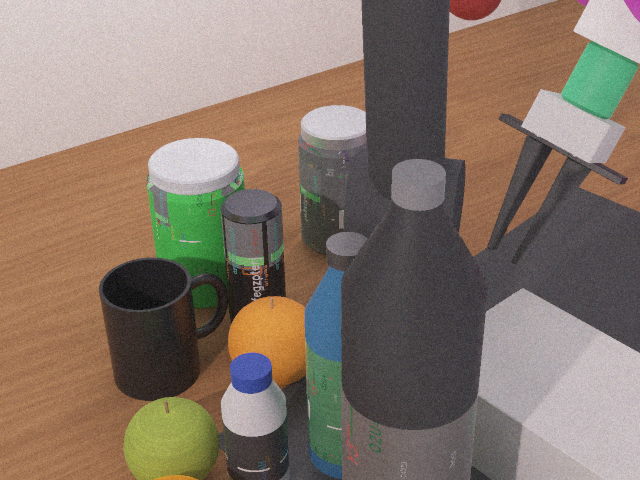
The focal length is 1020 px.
depth at the bottle located at (x=411, y=339): 0.584 metres
measured depth of the jar located at (x=327, y=169): 0.983 metres
measured depth of the mug located at (x=158, y=334): 0.836 metres
